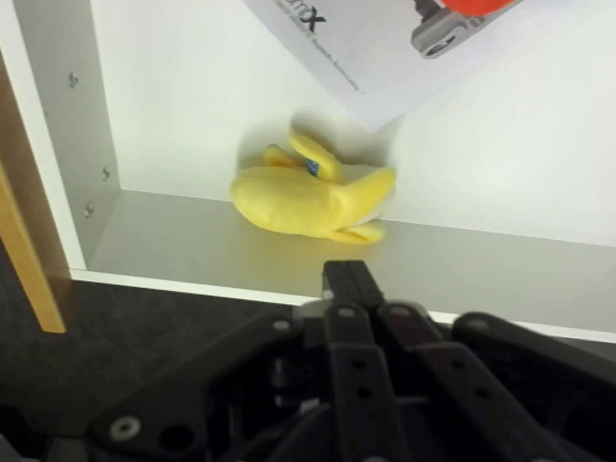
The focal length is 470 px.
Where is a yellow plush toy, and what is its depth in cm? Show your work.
Location: (292, 199)
Endpoints: (238, 170), (386, 202)
Span in the image = √((386 - 238)² + (202 - 170)²) = 151 px
True span ≈ 11.7 cm
Distance from the camera = focal length × true span / span in the image = 470 × 11.7 / 151 = 36.4 cm
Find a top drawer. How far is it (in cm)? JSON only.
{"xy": [202, 289], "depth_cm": 36.6}
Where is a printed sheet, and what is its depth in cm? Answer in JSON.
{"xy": [323, 45], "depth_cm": 30.8}
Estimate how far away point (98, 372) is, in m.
2.249
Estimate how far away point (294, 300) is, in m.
0.362
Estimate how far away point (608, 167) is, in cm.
35.4
